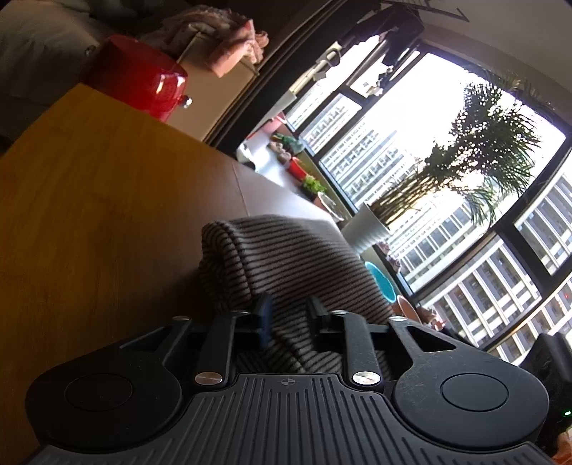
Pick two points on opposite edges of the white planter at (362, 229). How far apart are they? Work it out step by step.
Physical size ≈ 25.9 cm
Edges: (352, 218), (374, 243)
Size in pixels = sqrt((374 - 352)^2 + (243 - 218)^2) = 33 px
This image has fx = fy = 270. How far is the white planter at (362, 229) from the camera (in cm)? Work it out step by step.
Distance = focal length * physical size / size in pixels = 270 * 25.9 / 33 = 211.9 cm
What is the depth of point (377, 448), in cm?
4.0
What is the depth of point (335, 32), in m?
1.07
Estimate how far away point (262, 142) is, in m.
2.93
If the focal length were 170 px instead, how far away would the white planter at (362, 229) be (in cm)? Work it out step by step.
Distance = focal length * physical size / size in pixels = 170 * 25.9 / 33 = 133.4 cm
